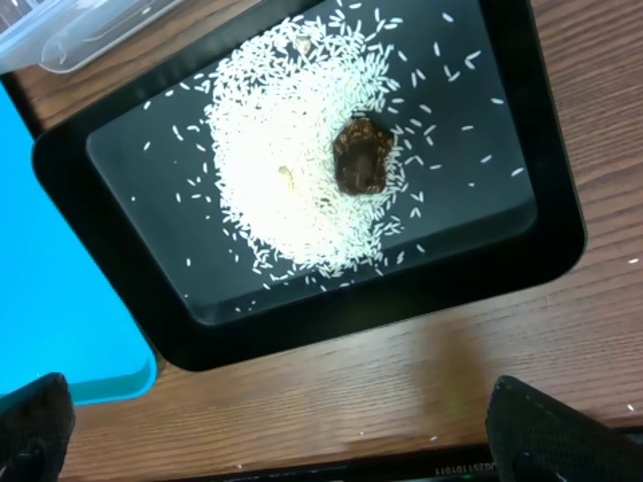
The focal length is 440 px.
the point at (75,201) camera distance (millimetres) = 266
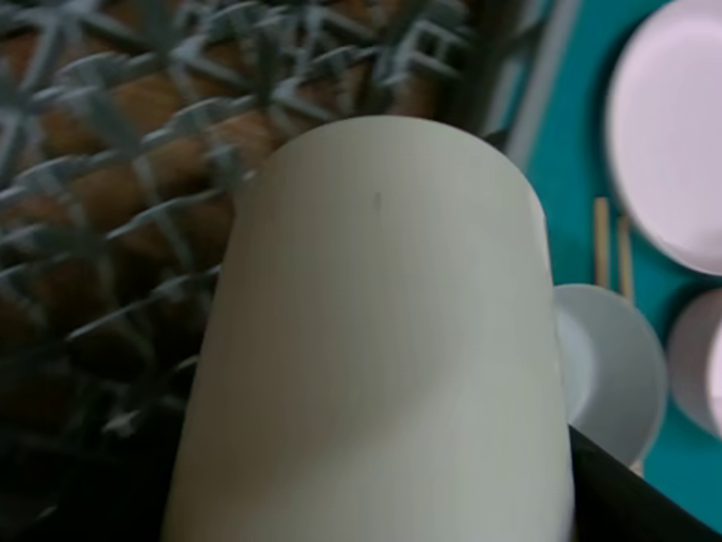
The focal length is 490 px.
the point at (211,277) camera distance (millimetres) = 265
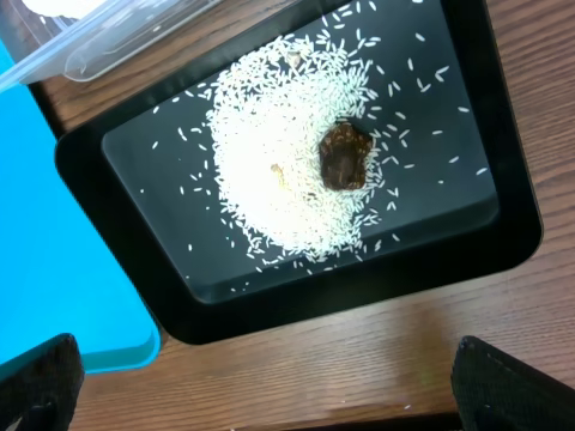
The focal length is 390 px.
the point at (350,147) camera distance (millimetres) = 241
